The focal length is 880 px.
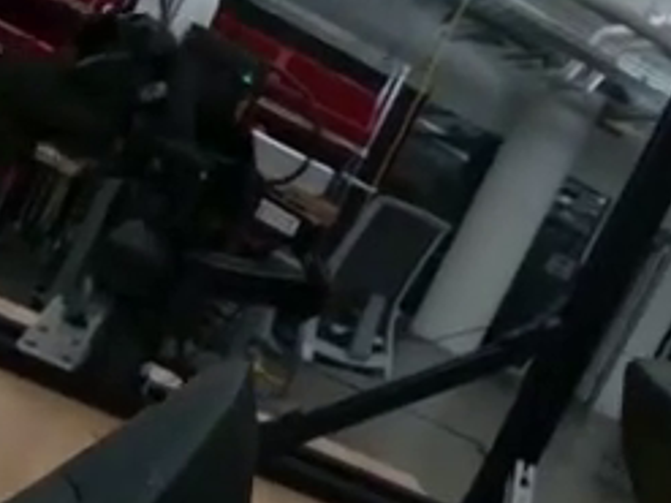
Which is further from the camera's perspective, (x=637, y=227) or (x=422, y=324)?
(x=422, y=324)

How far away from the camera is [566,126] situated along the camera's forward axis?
15.908ft

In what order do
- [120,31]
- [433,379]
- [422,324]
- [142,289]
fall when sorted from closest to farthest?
[120,31], [142,289], [433,379], [422,324]

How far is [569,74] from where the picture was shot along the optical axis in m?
4.842

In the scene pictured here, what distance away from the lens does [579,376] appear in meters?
0.797

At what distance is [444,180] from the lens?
485.8cm

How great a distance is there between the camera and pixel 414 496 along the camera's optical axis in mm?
867

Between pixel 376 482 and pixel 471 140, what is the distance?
13.632ft

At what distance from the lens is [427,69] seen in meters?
4.799

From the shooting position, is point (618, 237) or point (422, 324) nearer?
point (618, 237)

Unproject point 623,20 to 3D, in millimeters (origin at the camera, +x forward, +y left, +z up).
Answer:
(4480, -1488, 1192)

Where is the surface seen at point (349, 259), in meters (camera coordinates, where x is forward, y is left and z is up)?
(3.320, -0.054, -0.030)

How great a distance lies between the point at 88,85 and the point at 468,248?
4.355 metres

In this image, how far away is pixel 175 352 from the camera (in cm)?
80.2

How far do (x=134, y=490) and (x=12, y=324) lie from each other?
2.525 feet

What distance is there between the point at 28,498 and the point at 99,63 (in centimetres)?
57.8

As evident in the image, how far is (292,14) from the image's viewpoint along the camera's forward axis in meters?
4.757

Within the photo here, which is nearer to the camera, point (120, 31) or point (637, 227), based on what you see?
point (120, 31)

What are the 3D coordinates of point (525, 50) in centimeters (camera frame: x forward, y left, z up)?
(480.8, -104.9, 110.7)

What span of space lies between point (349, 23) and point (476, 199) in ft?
3.934

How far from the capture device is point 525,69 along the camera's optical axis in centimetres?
482.9

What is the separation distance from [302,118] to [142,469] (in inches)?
178.89

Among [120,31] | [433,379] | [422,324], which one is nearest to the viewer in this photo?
[120,31]
